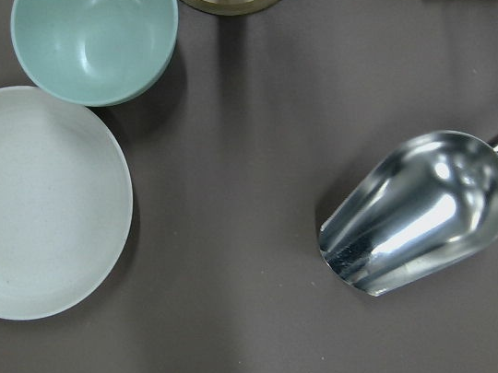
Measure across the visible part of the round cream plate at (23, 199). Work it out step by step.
Physical size ~ 20.1 cm
Edge pixels: (23, 87), (23, 319)
Size in pixels = 319 - 87 = 232 px
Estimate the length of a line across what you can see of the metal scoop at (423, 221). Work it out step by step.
Physical size ~ 9.8 cm
Edge pixels: (391, 152), (445, 266)
Size in pixels = sqrt((445 - 391)**2 + (266 - 152)**2) = 126 px
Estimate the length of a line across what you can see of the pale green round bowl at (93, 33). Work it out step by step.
Physical size ~ 13.1 cm
Edge pixels: (12, 38), (175, 38)
Size in pixels = 175 - 12 = 163 px
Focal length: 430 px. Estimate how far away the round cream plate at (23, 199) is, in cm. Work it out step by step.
Depth = focal length * physical size / size in pixels = 430 * 20.1 / 232 = 37.3 cm
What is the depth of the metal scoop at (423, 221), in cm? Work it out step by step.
Depth = focal length * physical size / size in pixels = 430 * 9.8 / 126 = 33.4 cm
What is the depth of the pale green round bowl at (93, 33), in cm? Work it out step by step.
Depth = focal length * physical size / size in pixels = 430 * 13.1 / 163 = 34.6 cm
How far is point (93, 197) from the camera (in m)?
0.38
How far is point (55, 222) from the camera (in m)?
0.39
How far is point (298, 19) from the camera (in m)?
0.37
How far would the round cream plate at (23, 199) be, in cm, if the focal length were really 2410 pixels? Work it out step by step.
Depth = focal length * physical size / size in pixels = 2410 * 20.1 / 232 = 208.8 cm
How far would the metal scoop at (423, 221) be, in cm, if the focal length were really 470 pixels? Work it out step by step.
Depth = focal length * physical size / size in pixels = 470 * 9.8 / 126 = 36.6 cm
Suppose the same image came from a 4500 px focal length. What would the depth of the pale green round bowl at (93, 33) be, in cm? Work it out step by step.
Depth = focal length * physical size / size in pixels = 4500 * 13.1 / 163 = 361.7 cm
